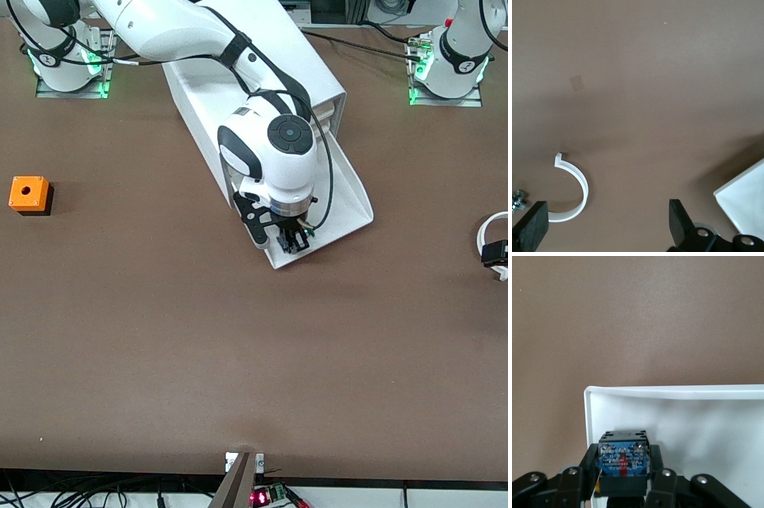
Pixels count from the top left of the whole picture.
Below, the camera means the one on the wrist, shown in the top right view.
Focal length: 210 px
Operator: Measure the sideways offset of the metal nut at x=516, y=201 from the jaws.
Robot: 24.8 cm left.
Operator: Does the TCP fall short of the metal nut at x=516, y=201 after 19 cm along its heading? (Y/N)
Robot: Y.
